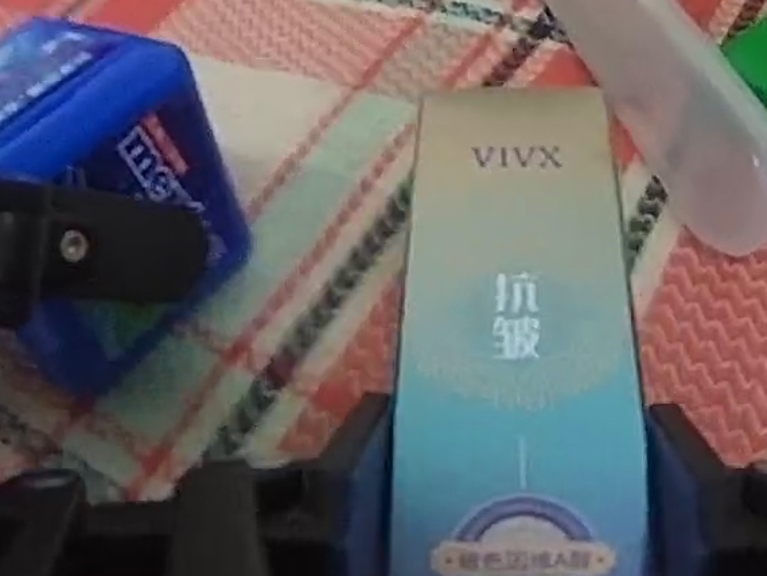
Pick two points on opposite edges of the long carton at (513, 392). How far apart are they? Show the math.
Actual size ≈ 3.4 cm
Opposite edges: (393, 396), (642, 389)
Apparent size = √((642 - 393)² + (396 - 389)²) = 249 px
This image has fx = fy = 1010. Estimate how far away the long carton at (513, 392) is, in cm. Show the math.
Distance = focal length × actual size / apparent size = 1010 × 3.4 / 249 = 13.8 cm
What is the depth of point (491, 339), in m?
0.14
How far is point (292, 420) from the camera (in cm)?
18.0
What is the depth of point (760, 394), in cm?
17.9
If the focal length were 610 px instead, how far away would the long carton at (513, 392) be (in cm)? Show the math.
Distance = focal length × actual size / apparent size = 610 × 3.4 / 249 = 8.3 cm
